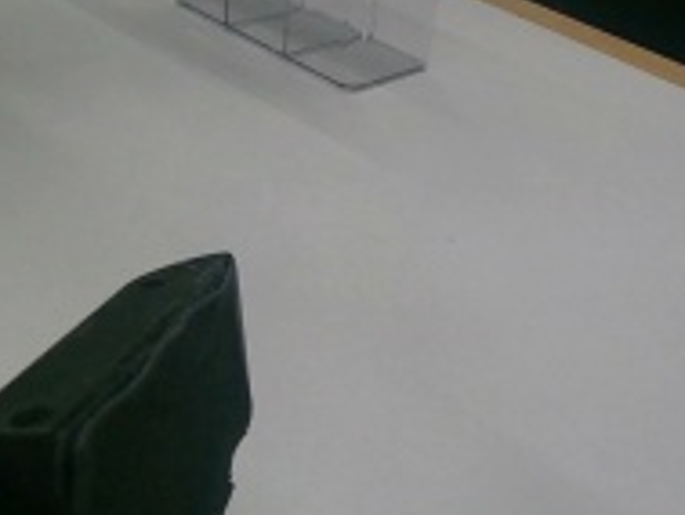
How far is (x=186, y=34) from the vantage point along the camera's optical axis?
39.5 centimetres

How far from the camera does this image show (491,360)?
22.8 centimetres

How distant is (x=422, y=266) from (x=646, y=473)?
9.9 cm

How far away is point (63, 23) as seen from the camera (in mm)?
386

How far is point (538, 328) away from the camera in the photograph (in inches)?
9.49

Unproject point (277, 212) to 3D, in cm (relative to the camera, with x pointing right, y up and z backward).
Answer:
(-2.1, 1.6, -28.0)

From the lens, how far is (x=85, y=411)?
0.223 feet

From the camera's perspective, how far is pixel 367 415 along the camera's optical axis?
0.684ft

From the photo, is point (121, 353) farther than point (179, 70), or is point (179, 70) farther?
point (179, 70)

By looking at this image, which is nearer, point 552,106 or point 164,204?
point 164,204

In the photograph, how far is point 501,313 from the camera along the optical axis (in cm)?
24.5

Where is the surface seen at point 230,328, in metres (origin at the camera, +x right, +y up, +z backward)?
(-0.012, -0.008, -0.092)

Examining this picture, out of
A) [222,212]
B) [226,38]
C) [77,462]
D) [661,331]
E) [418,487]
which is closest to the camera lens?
[77,462]

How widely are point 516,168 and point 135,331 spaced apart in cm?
26.4

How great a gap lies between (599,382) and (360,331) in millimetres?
72

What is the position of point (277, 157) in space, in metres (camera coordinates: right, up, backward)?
(-0.023, 0.038, -0.310)

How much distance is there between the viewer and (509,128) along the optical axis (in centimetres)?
35.2

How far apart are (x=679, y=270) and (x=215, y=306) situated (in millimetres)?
231

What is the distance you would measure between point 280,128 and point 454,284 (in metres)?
0.112

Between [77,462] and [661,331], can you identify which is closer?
[77,462]

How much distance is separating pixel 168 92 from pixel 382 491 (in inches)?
8.39

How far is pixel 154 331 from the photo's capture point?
0.264ft

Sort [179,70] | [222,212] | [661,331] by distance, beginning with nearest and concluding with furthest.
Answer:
[661,331]
[222,212]
[179,70]
